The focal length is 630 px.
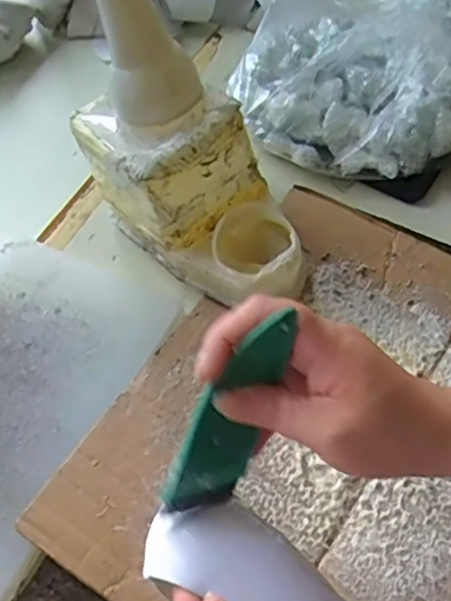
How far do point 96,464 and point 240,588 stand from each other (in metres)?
0.202

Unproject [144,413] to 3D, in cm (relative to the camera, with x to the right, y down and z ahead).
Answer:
(-6.4, 9.1, 50.3)

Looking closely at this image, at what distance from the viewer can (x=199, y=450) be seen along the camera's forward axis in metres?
0.326

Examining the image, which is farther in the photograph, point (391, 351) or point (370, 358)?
point (391, 351)

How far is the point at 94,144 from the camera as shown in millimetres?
526

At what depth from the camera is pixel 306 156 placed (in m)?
0.621

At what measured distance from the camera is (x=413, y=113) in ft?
1.974

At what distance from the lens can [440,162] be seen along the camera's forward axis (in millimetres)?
617

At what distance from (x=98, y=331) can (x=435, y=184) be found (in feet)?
1.154

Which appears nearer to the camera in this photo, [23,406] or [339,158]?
[23,406]

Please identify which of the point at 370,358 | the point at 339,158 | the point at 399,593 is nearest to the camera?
the point at 370,358

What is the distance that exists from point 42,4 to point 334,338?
0.642m

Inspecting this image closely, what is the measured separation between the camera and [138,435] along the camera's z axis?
493mm

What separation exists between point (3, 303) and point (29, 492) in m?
0.171

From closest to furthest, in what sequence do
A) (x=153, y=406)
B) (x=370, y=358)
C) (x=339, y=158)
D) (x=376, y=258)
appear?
(x=370, y=358)
(x=153, y=406)
(x=376, y=258)
(x=339, y=158)

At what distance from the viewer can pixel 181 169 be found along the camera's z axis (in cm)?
49.9

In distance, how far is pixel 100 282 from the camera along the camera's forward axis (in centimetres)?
57.8

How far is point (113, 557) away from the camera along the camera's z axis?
1.472 feet

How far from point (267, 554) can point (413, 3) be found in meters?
0.484

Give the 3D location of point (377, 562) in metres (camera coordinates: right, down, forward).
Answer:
(0.109, 0.189, 0.434)

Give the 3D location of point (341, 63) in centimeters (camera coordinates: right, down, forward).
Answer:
(11.5, -23.0, 63.8)

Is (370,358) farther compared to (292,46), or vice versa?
(292,46)

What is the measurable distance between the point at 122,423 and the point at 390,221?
307 mm
